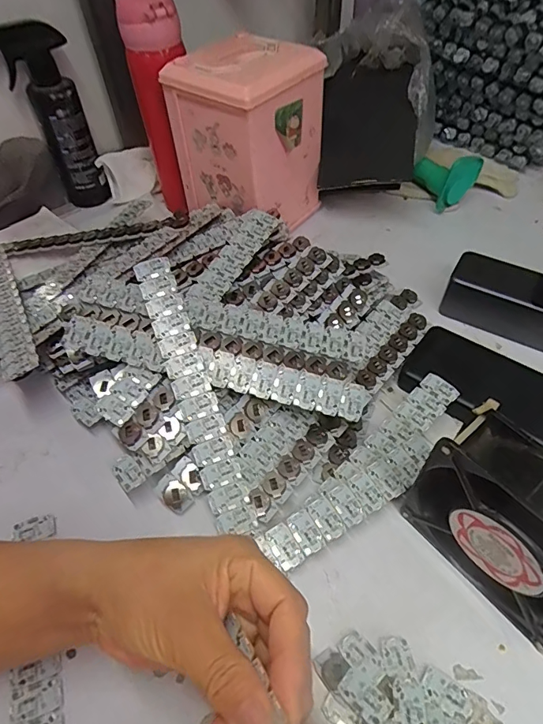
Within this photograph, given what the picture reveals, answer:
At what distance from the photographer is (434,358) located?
1.322 ft

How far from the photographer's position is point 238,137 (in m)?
0.433

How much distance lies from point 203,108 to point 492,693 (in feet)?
1.712

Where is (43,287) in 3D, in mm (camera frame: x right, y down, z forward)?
(-242, -79, 473)

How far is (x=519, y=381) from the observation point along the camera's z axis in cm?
38.9

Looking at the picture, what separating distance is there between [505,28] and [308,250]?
409 millimetres

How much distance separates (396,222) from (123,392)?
413 millimetres

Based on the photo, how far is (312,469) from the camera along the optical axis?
0.361 meters

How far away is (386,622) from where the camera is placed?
0.983 feet

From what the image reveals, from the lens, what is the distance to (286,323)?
38.9cm

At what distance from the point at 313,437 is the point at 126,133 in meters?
0.484

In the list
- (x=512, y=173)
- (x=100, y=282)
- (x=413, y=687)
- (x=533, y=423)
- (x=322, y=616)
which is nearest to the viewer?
(x=413, y=687)

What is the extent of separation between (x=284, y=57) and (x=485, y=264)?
0.291 m

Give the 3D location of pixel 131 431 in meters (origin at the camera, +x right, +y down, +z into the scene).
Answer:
(-0.109, 0.054, 0.349)

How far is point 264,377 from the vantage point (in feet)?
1.189

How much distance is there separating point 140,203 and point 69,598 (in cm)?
44.6

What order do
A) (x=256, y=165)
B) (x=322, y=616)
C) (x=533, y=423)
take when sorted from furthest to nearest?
(x=256, y=165), (x=533, y=423), (x=322, y=616)

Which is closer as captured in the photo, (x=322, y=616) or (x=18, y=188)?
(x=322, y=616)

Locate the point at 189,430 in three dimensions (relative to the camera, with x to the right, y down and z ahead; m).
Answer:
(-0.064, 0.053, 0.348)

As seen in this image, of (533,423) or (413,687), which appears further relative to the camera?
(533,423)

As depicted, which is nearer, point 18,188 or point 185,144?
point 185,144

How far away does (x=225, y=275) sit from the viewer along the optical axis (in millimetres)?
419

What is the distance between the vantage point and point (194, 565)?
22.7 centimetres
